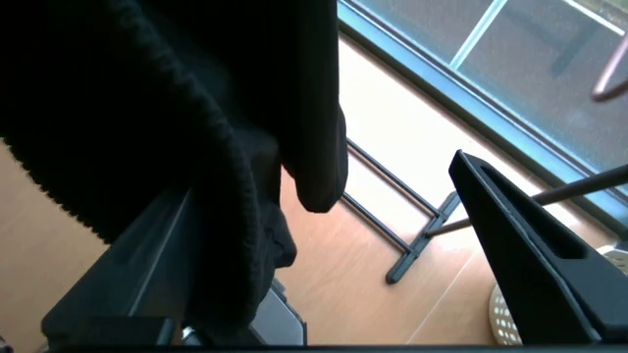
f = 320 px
Q1. Camera-to-spot at pixel <268, 333> range? Reply in plain English.
A1. The spot at pixel <268, 333> has a depth from the camera of 0.78m.

Q2. Camera-to-spot at pixel <397, 277> range? Reply in plain English.
A2. The spot at pixel <397, 277> has a depth from the camera of 1.02m.

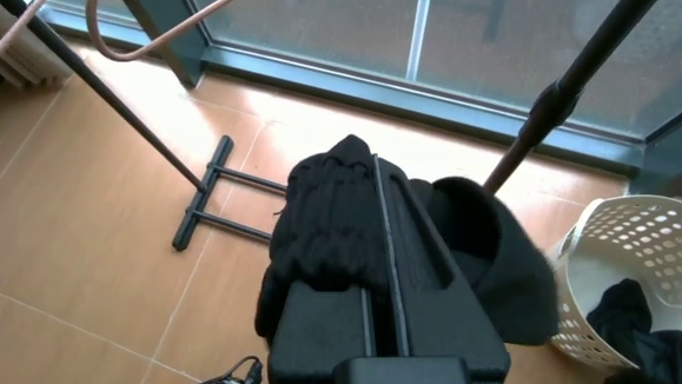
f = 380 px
Q3. Camera-to-spot at pixel <318, 61> range? Reply in plain English.
A3. The spot at pixel <318, 61> has a depth from the camera of 1.31m.

Q4. Camera-to-spot at pixel <542, 189> range? Reply in plain English.
A4. The spot at pixel <542, 189> has a depth from the camera of 1.18m.

